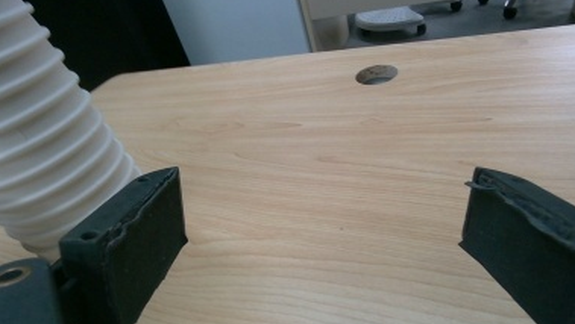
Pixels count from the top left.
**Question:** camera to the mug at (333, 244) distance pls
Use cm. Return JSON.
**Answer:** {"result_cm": null}

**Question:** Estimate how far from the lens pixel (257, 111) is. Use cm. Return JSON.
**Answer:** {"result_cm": 40.0}

